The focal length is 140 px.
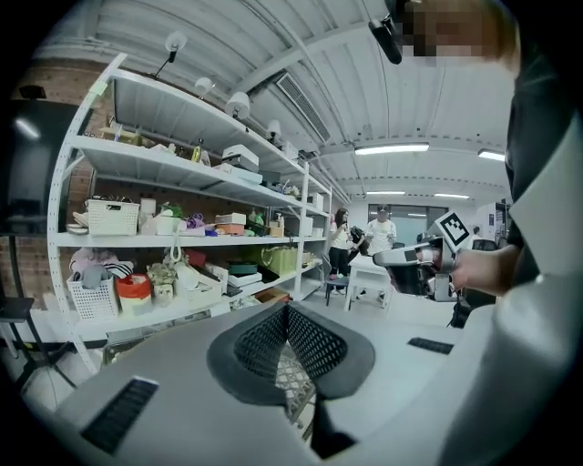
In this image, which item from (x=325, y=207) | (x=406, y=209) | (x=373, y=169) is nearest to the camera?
(x=325, y=207)

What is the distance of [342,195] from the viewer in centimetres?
439.2

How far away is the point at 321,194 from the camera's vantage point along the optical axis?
7.889 ft

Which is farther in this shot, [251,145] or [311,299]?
[311,299]

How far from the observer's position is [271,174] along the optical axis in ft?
3.68

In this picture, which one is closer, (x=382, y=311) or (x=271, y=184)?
(x=271, y=184)

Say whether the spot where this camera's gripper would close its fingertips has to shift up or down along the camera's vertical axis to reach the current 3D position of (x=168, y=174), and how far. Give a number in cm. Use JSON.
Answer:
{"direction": "up", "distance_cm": 43.8}

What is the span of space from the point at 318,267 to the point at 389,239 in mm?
1317

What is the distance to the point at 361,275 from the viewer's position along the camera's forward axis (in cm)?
161.5

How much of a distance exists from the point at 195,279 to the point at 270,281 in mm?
692

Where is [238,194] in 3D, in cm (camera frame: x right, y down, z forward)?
(-47.0, -36.5, 124.8)

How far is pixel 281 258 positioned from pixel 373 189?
4314mm

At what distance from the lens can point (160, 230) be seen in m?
0.57

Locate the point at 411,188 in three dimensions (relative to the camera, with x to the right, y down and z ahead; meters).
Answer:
(4.105, -1.452, 3.555)

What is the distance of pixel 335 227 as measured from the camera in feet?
8.51

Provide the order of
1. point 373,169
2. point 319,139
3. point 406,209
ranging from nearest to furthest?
point 319,139 < point 373,169 < point 406,209

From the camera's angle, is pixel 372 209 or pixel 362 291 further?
pixel 372 209

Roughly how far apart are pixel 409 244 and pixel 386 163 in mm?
3514

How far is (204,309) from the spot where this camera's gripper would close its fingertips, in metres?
0.86

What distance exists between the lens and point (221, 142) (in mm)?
987

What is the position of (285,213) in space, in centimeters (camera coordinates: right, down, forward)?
(-3.2, -30.1, 215.8)

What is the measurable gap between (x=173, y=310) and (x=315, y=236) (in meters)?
1.91

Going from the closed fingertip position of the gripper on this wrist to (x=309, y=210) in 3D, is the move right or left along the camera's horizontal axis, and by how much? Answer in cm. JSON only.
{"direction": "right", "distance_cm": 28.9}

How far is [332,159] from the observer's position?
2.90 meters

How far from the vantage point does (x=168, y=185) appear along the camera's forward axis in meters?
0.91

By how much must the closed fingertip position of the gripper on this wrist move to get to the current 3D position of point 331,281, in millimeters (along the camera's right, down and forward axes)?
(590, 626, 1679)

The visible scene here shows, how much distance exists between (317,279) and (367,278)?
111.2 cm
